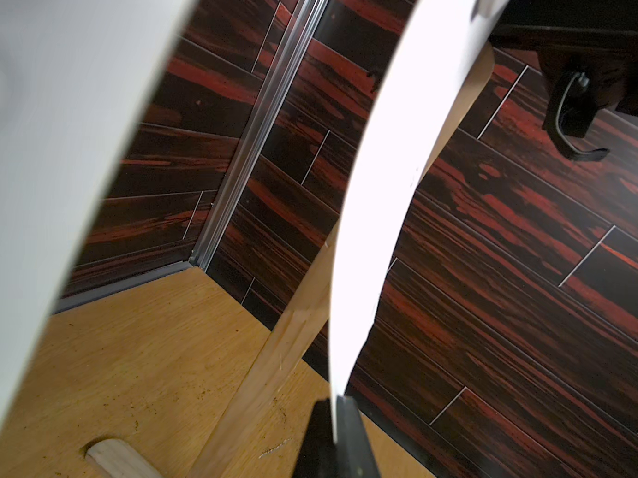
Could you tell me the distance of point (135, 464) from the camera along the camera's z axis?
334 millimetres

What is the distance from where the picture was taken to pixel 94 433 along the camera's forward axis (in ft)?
1.137

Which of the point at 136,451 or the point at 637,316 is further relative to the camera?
the point at 637,316

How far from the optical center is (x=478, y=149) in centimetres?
47.0

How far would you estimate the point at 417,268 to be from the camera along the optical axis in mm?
535

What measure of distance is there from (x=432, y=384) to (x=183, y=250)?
21.56 inches

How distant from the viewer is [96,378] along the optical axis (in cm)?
39.2

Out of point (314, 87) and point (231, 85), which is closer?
point (231, 85)

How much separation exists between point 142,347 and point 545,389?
63.2cm

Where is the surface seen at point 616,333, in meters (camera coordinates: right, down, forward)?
(0.445, 0.133, 0.448)

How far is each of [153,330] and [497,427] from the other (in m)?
0.597

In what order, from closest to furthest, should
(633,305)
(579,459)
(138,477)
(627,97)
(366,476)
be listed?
(366,476)
(627,97)
(138,477)
(633,305)
(579,459)

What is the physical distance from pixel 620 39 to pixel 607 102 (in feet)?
0.258

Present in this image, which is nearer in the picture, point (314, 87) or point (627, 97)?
point (627, 97)

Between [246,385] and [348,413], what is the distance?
0.176 metres

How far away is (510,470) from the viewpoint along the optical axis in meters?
0.541

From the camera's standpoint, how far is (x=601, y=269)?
1.443 feet

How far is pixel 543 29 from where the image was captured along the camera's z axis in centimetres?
11.2

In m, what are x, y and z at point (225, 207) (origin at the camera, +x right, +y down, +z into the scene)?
(-0.190, -0.061, 0.642)

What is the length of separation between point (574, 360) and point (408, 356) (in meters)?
0.255

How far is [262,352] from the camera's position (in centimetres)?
22.4

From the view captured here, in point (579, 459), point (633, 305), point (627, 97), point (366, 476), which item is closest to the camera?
point (366, 476)

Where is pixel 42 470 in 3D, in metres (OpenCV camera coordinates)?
(-0.264, 0.207, 0.304)
